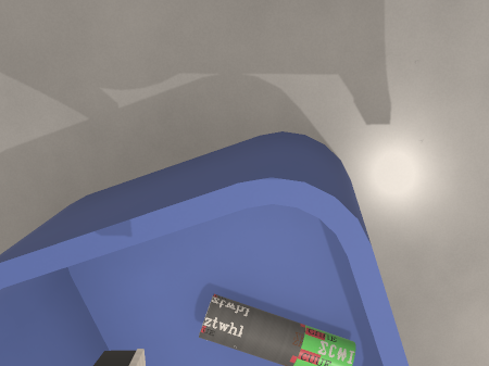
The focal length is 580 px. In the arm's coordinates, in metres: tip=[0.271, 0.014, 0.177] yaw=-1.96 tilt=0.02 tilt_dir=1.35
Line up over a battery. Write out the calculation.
Battery: pixel (278, 339)
Going straight down, the gripper lands at: (322, 198)
Error right in the image: about -0.019 m
Error up in the image: about -0.060 m
Image right, in the arm's axes = (cos(yaw), sin(yaw)) = (cos(-1.96), sin(-1.96)) = (-0.379, -0.925)
Image up, in the arm's axes = (-sin(yaw), cos(yaw)) = (0.925, -0.379)
Move = error right * image right + error up * image up = -0.019 * (-0.379, -0.925) + (-0.060) * (0.925, -0.379) = (-0.048, 0.040) m
Target = tip + move = (0.271, 0.014) + (-0.048, 0.040) = (0.223, 0.054) m
Distance to move = sqrt((-0.048)^2 + 0.040^2) = 0.062 m
Already lined up (within 0.02 m)? 0.062 >= 0.02, so no
